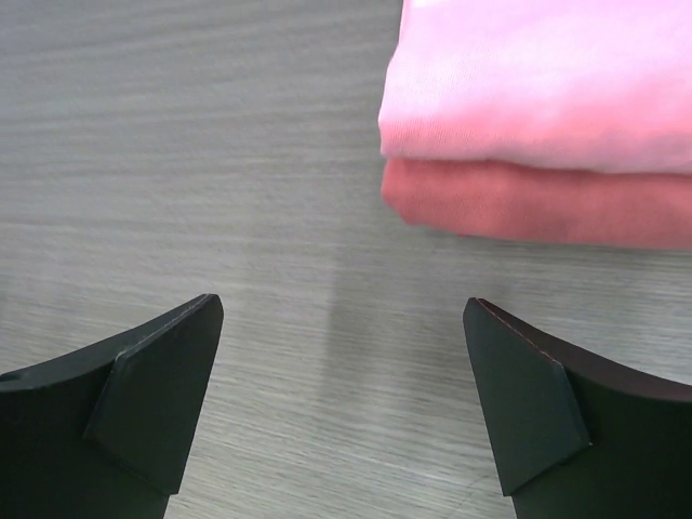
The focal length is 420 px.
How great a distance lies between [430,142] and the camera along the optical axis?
0.127 meters

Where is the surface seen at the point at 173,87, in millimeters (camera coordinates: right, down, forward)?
(-130, -128, 313)

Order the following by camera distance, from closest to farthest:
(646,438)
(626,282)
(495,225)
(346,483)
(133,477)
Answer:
(646,438), (133,477), (495,225), (626,282), (346,483)

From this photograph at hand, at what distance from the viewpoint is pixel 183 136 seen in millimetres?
301

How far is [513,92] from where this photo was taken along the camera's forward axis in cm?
11.7

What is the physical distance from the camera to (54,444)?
0.219 feet

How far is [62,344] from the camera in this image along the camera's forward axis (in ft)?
1.000

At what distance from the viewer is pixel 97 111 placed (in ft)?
1.096

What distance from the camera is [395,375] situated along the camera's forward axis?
0.226 metres

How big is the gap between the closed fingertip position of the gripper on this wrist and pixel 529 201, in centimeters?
7.7

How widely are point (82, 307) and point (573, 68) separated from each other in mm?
329

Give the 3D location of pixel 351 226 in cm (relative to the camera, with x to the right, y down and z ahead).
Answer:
(0.2, -1.9, 24.8)

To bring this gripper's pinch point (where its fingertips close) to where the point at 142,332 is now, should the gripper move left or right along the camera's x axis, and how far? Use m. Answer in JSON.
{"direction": "left", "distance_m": 0.049}

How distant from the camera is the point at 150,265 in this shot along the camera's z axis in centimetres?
29.1

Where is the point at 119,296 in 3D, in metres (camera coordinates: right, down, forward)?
(-0.160, 0.027, 0.295)

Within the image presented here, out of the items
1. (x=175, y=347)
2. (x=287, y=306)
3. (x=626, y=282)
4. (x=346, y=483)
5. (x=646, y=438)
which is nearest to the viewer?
(x=646, y=438)

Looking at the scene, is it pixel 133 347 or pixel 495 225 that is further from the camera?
pixel 495 225

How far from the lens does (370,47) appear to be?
10.43 inches

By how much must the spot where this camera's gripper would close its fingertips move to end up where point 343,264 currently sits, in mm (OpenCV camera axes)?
(0, -15, 97)

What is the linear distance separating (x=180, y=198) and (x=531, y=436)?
10.44 inches

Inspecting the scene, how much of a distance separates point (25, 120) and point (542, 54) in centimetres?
41.7

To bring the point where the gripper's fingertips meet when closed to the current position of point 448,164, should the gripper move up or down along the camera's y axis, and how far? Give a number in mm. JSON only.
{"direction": "up", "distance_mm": 52}

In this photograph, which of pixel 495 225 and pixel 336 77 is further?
pixel 336 77

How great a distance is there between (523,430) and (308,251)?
17.3 centimetres

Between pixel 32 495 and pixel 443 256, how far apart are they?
0.195 metres

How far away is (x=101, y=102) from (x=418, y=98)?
0.314 metres

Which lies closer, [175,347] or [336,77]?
[175,347]
